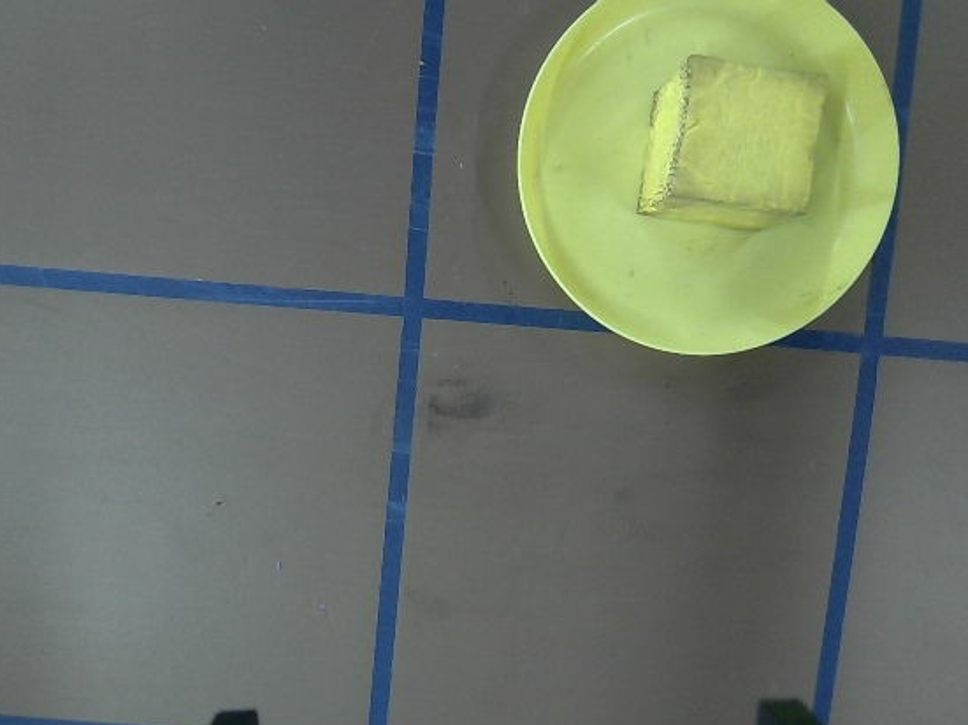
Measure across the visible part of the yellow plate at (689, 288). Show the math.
Real span ≈ 18.4 cm
Edge pixels: (519, 177), (896, 177)
Span in pixels = 896 - 519 = 377 px
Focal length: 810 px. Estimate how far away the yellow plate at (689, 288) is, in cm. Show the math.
Distance from the camera = focal length × real span / span in pixels = 810 × 18.4 / 377 = 39.5 cm
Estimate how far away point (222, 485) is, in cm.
42.2
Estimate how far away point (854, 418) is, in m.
0.422
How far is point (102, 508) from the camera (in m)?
0.423
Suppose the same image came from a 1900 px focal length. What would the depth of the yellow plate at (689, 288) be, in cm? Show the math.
Distance from the camera = focal length × real span / span in pixels = 1900 × 18.4 / 377 = 92.7 cm
